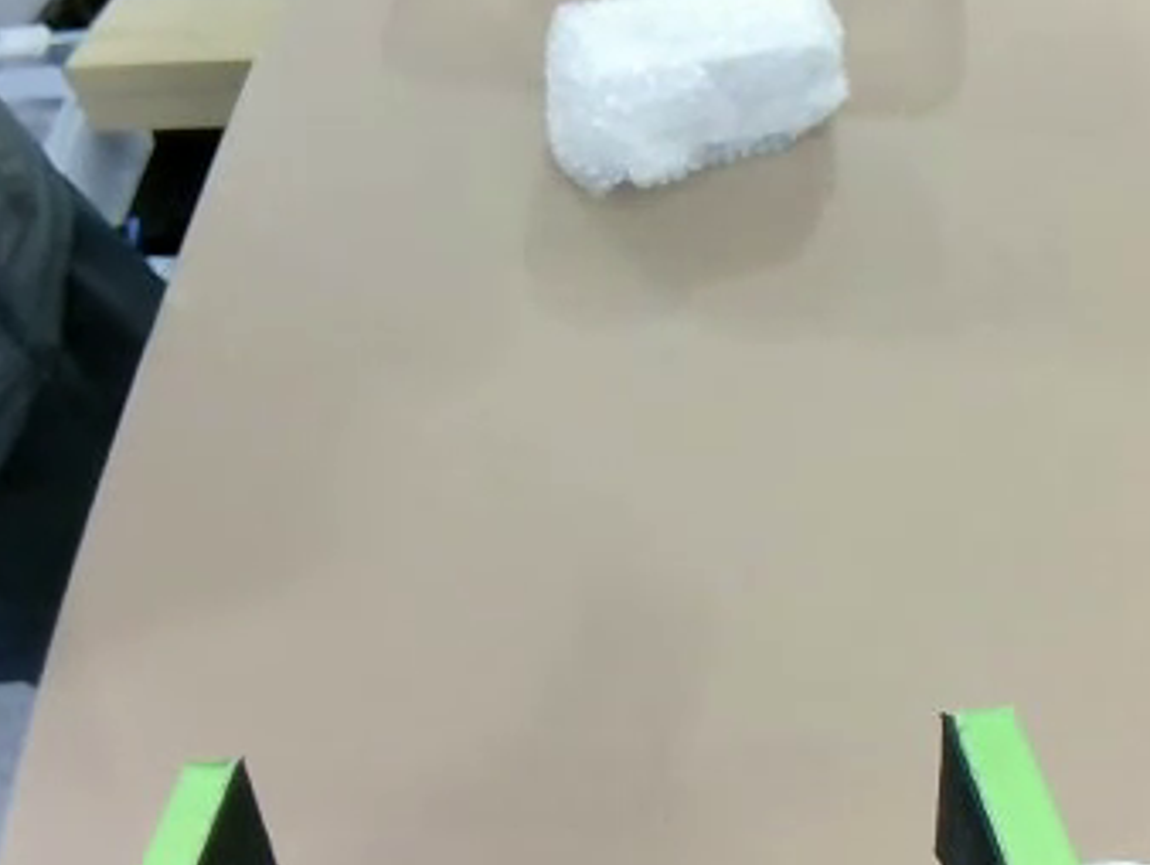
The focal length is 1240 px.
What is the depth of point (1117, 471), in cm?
54.7
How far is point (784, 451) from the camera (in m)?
0.56
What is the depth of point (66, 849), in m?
0.49
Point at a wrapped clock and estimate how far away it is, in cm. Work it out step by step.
Position in the image: (688, 86)
Edge pixels: (544, 109), (843, 43)
Size in pixels = sqrt((843 - 544)**2 + (109 - 43)**2) = 306 px
Real size ~ 15.4 cm
Distance from the camera = focal length * real size / size in pixels = 1240 * 15.4 / 306 = 62.4 cm
